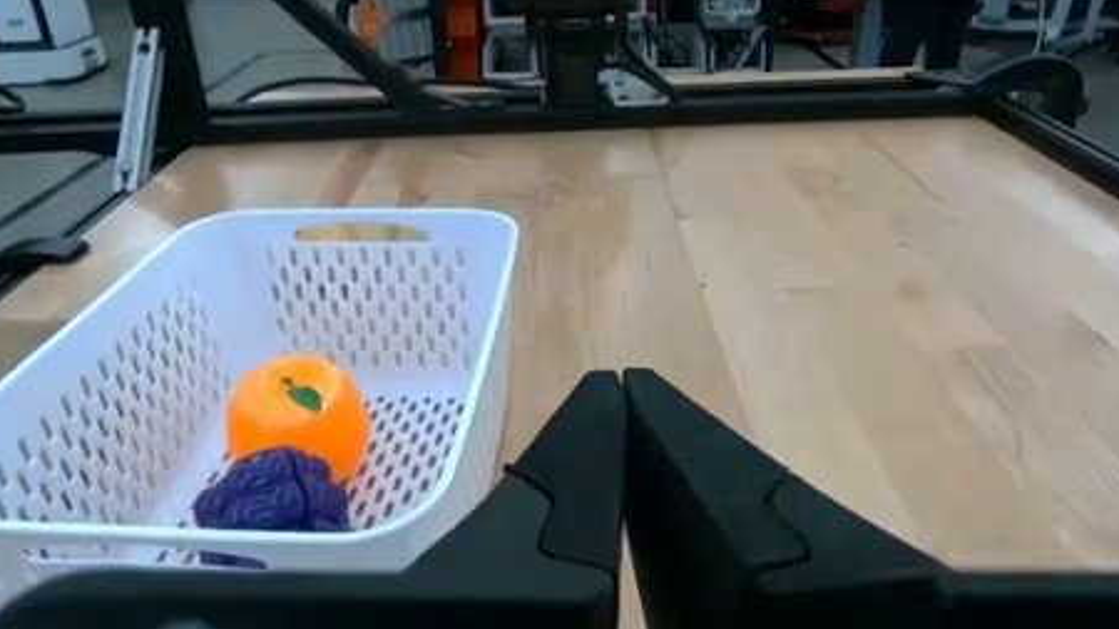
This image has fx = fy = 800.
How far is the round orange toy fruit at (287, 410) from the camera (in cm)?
29.5
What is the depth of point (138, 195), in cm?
62.4
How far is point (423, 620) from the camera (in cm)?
3.3
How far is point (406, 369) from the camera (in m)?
0.38
